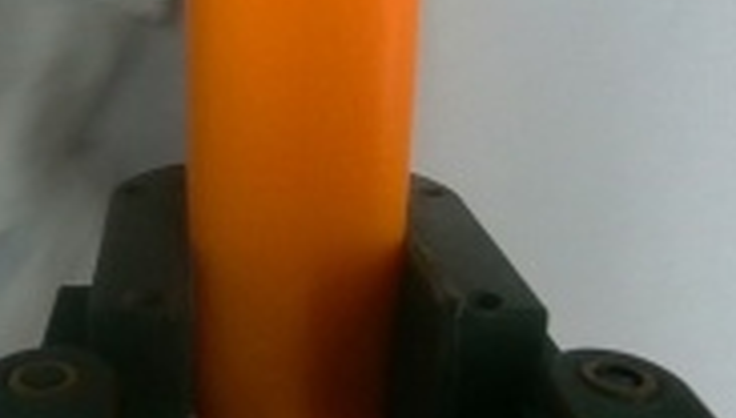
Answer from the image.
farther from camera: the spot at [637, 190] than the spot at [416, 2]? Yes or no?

yes

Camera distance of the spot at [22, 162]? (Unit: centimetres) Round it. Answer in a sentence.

That's 13 cm.

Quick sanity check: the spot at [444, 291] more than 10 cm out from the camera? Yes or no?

no

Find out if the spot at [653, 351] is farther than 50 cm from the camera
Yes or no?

no

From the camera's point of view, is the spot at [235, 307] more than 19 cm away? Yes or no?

no

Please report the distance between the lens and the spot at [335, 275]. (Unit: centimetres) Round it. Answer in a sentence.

That's 9 cm.

